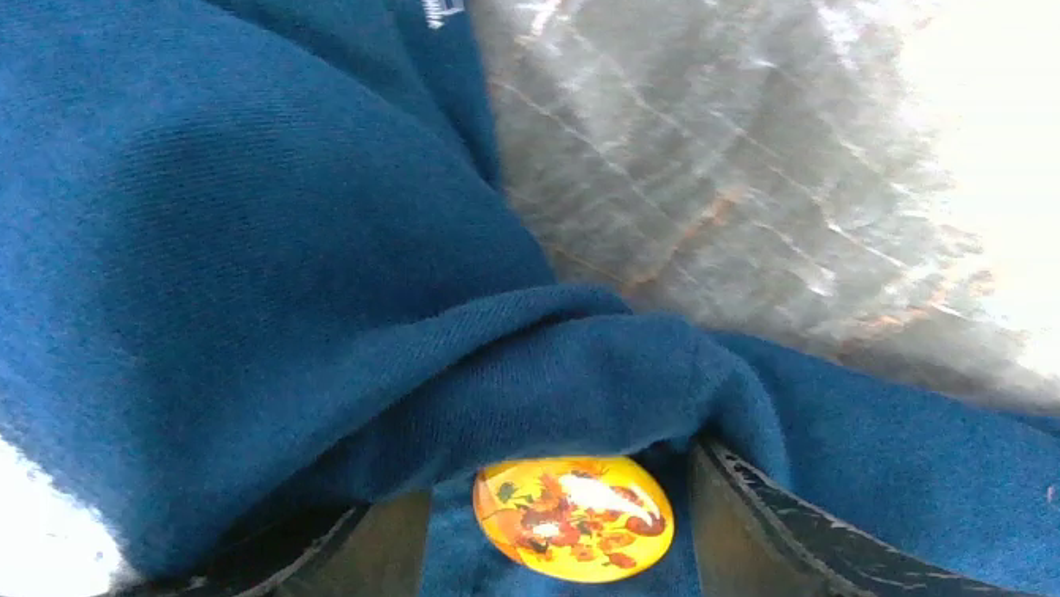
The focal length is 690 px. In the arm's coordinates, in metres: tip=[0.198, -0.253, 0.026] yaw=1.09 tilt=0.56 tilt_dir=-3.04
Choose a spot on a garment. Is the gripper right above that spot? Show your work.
Garment: pixel (225, 290)
Where the gripper would land: (560, 453)
Error right in the image ~ -0.026 m
Error up in the image ~ 0.051 m
Image right, in the arm's axes = (cos(yaw), sin(yaw)) = (cos(1.09), sin(1.09)) = (0.462, 0.887)
Image up, in the arm's axes = (-sin(yaw), cos(yaw)) = (-0.887, 0.462)
Move = error right * image right + error up * image up = -0.026 * (0.462, 0.887) + 0.051 * (-0.887, 0.462) = (-0.057, 0.001) m
Target = tip + move = (0.198, -0.253) + (-0.057, 0.001) = (0.141, -0.252) m
Length of the move = sqrt((-0.057)**2 + 0.001**2) = 0.057 m
Lined up (within 0.02 m)? 0.057 >= 0.02, so no
